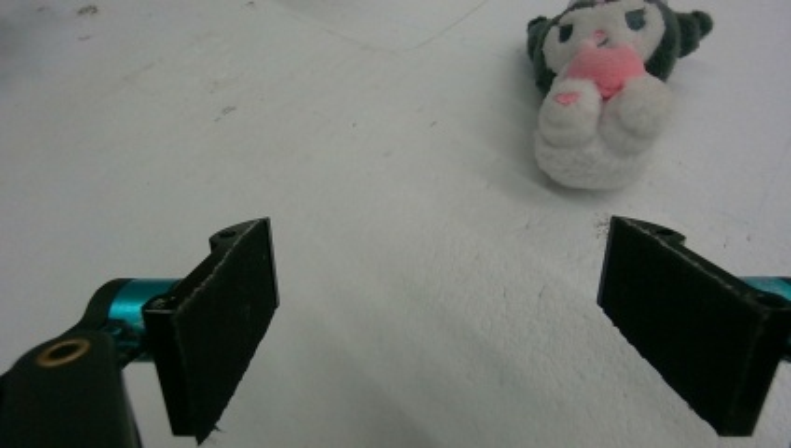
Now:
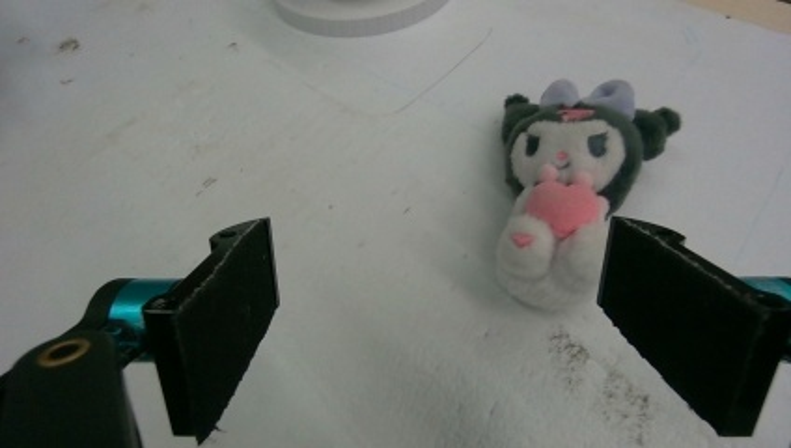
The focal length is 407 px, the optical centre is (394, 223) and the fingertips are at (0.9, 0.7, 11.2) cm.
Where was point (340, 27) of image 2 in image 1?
out of view
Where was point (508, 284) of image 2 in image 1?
[551, 159]
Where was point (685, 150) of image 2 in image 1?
[713, 63]
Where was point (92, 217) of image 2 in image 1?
[107, 143]
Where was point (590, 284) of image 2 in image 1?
[643, 140]
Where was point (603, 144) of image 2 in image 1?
[642, 18]
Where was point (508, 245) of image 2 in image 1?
[551, 105]
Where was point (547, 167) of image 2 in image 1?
[585, 41]
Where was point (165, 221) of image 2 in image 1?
[182, 143]
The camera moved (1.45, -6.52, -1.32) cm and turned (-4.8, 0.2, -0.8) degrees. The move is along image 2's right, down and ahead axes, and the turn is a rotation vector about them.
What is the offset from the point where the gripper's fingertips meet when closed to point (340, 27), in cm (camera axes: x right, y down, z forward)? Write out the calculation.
Same point in image 1: out of view, so can't triangulate
Depth by eye ≈ 31.9 cm
Right of the camera ≈ -4.3 cm
Down from the camera ≈ -15.5 cm
From the fingertips = (right, down, depth) − fingertips = (-4.3, -15.5, 31.9) − (0.9, 0.7, 11.2) = (-5.2, -16.2, 20.7) cm
Would closing now pinch that exact spot? no
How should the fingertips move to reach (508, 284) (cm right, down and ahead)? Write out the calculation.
Same point in image 1: (551, 159)
Lens distortion: small
With the camera's turn undone = (551, 159) rotated by (4.8, -0.2, 0.8) degrees = (553, 126)
Shift in y = 126 − 284 = -158 px
Pixels from centre = 126 − 223 = -97 px
Depth = (focal length × move down − pixels from centre × move ahead) / shift = (407 × (-6.52) − (-97) × (-1.32)) / (-158) = (-2653.64 − 128.04) / (-158) = -2781.68 / (-158) = 17.6 cm
Right of the camera = (x − centre x) × depth / focal length = (508 − 394) × 17.6 / 407 = 4.9 cm
Down from the camera = (y − centre y) × depth / focal length = (284 − 223) × 17.6 / 407 = 2.6 cm
From the fingertips = (right, down, depth) − fingertips = (4.9, 2.6, 17.6) − (0.9, 0.7, 11.2) = (4.0, 1.9, 6.4) cm
Would closing now pinch that exact spot? no
